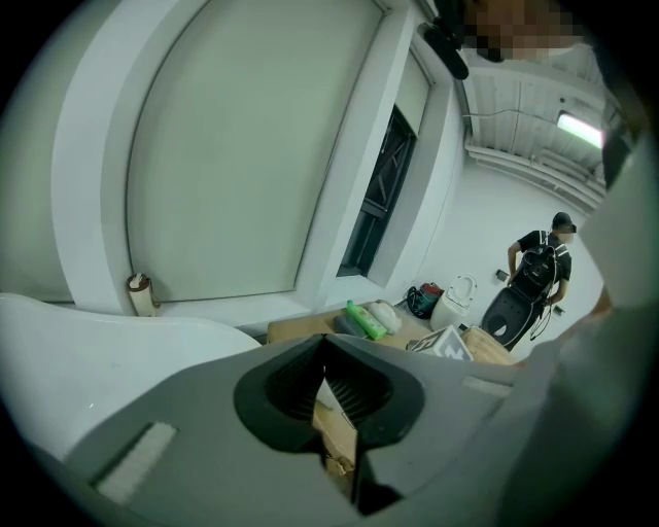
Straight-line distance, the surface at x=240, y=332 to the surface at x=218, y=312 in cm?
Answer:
23.6
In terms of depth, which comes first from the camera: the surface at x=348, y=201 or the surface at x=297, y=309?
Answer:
surface at x=348, y=201
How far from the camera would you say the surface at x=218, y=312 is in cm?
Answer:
58.9
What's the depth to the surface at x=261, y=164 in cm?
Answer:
51.8
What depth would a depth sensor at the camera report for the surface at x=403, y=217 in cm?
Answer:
125.9
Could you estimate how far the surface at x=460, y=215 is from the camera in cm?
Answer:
192.5
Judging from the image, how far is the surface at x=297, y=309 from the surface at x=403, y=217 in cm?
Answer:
114.1
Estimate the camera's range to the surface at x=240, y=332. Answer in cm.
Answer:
45.1
